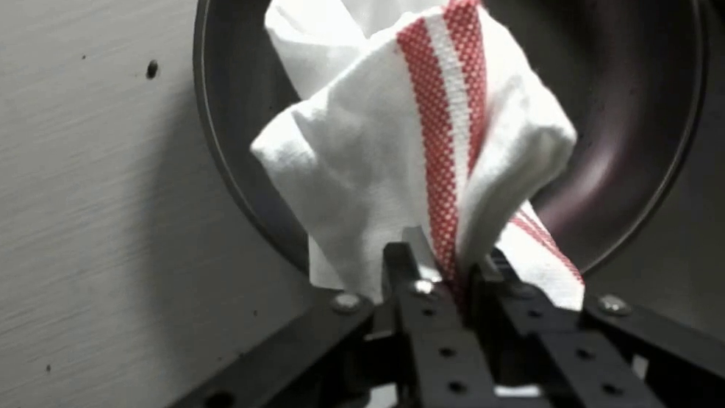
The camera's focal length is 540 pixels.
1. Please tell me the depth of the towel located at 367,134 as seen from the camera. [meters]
about 0.161 meters
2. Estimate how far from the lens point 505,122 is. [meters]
about 0.140 meters
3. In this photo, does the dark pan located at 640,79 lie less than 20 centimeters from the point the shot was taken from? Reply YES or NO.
NO
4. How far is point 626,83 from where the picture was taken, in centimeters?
about 36.5 centimeters
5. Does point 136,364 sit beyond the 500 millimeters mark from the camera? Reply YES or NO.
NO
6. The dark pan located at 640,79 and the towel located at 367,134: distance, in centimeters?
about 27.1 centimeters
